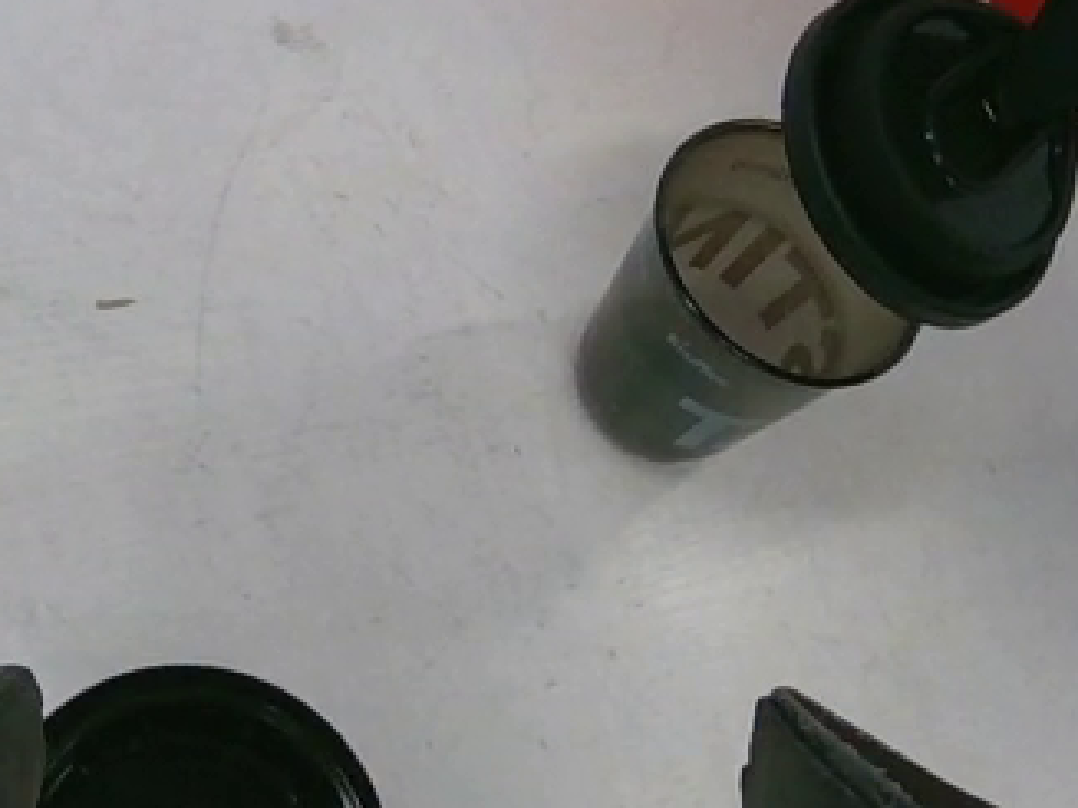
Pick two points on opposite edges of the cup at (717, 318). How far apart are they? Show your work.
Physical size ≈ 7.1 cm
Edges: (649, 218), (784, 417)
Size in pixels = sqrt((784 - 649)^2 + (417 - 218)^2) = 240 px
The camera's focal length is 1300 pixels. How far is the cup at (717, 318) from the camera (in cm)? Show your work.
Distance = focal length * physical size / size in pixels = 1300 * 7.1 / 240 = 38.5 cm
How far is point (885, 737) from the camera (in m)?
0.44
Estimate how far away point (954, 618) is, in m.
0.47
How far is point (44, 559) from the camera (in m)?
0.38
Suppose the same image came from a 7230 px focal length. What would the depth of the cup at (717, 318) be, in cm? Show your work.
Distance = focal length * physical size / size in pixels = 7230 * 7.1 / 240 = 213.9 cm
